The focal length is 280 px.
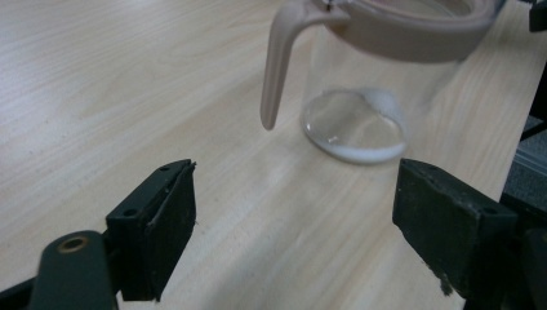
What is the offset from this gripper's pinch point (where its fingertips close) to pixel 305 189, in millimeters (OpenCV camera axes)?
(9, 14, 54)

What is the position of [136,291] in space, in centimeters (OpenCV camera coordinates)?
(-3.3, 3.3, 6.7)

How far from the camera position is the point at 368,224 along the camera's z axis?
156mm

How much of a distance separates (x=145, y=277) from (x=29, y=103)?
0.636 feet

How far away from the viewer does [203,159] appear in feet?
0.568

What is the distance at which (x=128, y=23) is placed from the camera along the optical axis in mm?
265

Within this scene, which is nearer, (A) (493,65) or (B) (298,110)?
(B) (298,110)

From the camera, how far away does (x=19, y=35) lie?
23.7 cm

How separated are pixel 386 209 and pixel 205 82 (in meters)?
0.159

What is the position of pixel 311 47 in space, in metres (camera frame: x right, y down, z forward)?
(0.037, -0.102, 0.265)

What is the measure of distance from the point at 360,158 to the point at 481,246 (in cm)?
11.4

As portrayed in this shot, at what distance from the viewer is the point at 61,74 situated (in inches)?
8.31

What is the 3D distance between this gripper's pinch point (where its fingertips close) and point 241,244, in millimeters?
56

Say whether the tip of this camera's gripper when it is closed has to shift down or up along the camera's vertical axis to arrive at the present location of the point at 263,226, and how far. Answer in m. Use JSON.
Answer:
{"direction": "down", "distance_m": 0.032}

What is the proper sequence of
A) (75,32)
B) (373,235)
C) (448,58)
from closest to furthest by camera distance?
(448,58), (373,235), (75,32)

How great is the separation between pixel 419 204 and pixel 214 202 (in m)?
0.106

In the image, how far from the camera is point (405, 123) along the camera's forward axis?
179 mm

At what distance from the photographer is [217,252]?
0.456 ft

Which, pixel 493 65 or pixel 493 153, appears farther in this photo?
pixel 493 65

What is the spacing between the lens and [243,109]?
0.669 feet

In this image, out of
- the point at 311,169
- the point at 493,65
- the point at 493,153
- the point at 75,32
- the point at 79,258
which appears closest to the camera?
the point at 79,258

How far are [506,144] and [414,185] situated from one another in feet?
0.577

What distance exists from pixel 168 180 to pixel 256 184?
89mm

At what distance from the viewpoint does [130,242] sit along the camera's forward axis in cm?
6.4

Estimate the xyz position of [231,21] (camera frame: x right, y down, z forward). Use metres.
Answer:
(-0.041, -0.136, 0.284)

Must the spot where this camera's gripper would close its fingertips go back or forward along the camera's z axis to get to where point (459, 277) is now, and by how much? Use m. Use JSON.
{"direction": "back", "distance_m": 0.044}

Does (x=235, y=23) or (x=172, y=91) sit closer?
(x=172, y=91)
